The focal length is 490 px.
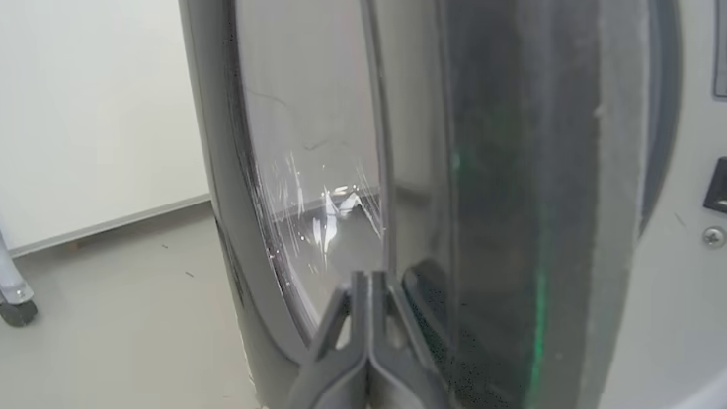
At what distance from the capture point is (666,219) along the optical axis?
19.7 centimetres

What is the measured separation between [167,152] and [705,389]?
3.542 feet

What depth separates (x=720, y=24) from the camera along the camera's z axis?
17.3 cm

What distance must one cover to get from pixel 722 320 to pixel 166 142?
1.08 metres

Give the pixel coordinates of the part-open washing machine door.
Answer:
[508,135]

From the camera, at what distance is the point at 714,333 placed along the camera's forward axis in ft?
0.61

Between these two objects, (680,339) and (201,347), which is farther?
(201,347)

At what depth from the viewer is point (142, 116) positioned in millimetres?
1039

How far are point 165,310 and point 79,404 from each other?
0.787 ft

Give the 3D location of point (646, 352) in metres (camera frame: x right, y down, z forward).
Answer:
(0.126, 0.065, 0.209)

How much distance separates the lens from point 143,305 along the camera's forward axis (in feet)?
2.85

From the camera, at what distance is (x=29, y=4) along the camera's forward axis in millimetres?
880

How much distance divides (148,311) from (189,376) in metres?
0.22

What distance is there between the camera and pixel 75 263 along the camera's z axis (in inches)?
40.72

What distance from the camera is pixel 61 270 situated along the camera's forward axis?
1007 millimetres

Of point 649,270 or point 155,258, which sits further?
point 155,258

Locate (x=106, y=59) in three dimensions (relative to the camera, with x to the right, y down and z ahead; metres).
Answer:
(-0.501, -0.279, 0.975)

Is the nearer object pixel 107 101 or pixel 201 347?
pixel 201 347
